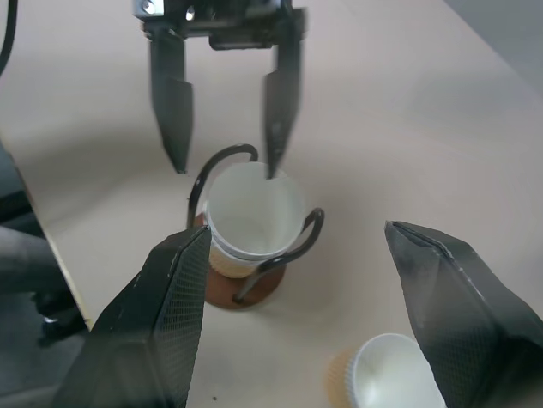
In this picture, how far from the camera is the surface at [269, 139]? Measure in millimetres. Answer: 178 millimeters
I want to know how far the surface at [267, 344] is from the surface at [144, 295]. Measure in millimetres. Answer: 260 millimeters
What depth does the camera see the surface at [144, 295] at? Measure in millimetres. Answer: 65 millimeters
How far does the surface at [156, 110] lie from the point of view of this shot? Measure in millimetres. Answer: 180 millimeters
